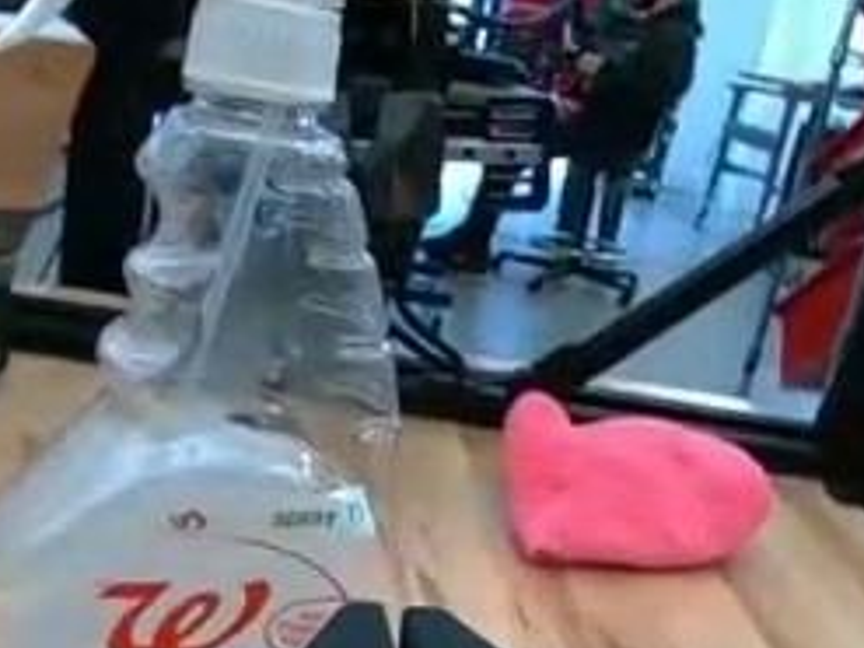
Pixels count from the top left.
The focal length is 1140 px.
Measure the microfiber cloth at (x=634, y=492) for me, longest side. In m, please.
0.149 metres.
